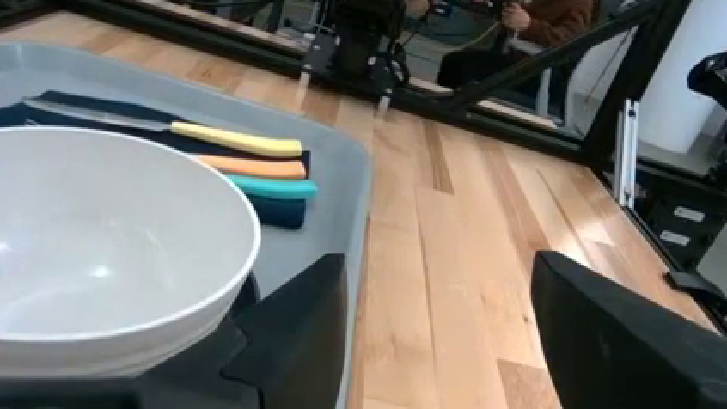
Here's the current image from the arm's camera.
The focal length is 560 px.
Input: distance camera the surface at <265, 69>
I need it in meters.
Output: That's 0.724 m.
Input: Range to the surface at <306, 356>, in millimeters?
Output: Roughly 75 mm from the viewpoint.
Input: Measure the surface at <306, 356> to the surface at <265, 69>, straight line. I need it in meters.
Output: Close to 0.688 m.
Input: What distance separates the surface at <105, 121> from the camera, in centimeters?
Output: Roughly 44.0 cm.
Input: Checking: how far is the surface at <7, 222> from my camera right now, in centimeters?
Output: Approximately 27.5 cm.
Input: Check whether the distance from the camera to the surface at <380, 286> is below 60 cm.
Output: yes
